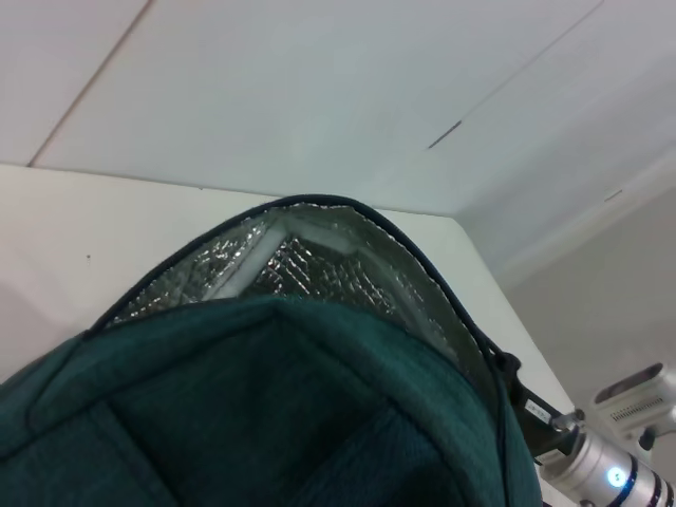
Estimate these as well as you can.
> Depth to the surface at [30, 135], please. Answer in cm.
38.6 centimetres
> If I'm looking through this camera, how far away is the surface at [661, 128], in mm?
1020 millimetres
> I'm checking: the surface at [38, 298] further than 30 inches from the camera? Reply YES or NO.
NO
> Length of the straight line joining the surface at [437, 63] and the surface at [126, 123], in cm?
25.9 centimetres
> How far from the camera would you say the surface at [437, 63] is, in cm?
53.3 centimetres
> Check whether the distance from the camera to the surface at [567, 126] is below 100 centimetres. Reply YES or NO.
YES
